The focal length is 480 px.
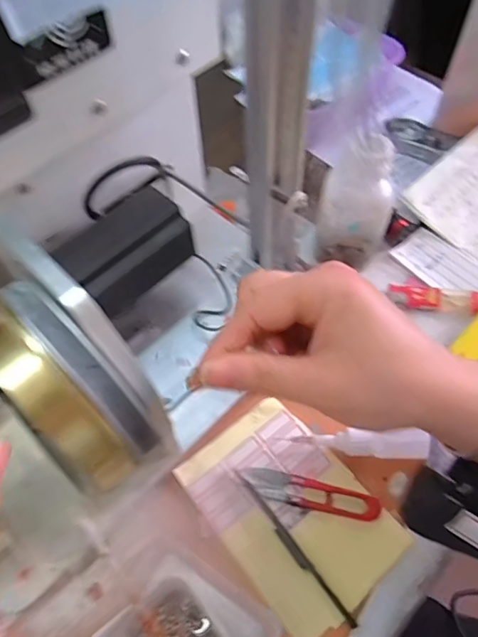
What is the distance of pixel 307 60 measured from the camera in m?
0.277

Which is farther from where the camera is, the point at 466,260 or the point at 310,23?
the point at 466,260

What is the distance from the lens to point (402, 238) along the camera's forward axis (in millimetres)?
492

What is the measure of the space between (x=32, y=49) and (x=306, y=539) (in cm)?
35.3

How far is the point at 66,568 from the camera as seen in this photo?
1.073 feet

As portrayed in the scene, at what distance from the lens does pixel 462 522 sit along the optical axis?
0.243 m

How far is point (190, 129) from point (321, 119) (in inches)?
9.74

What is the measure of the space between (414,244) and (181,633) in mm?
397

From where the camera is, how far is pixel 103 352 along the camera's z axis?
0.743 ft

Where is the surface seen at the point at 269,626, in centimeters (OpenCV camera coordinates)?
(2.0, 20.8, 32.4)

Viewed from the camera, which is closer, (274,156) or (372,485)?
(274,156)

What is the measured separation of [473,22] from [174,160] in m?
0.321

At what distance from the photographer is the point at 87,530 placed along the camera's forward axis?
1.101 ft

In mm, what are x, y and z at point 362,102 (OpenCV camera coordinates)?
(149, -260, 579)

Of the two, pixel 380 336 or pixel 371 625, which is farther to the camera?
pixel 371 625

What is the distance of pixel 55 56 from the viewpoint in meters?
0.255

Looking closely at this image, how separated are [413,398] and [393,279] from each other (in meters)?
0.278

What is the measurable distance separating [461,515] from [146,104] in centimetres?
32.5

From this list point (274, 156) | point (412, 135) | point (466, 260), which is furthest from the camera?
point (412, 135)

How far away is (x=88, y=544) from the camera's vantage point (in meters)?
0.336

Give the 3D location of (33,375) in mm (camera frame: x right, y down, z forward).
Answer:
(-96, 27, 223)

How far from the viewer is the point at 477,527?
241 mm

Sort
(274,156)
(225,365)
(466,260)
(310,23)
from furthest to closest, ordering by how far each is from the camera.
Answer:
(466,260), (274,156), (310,23), (225,365)
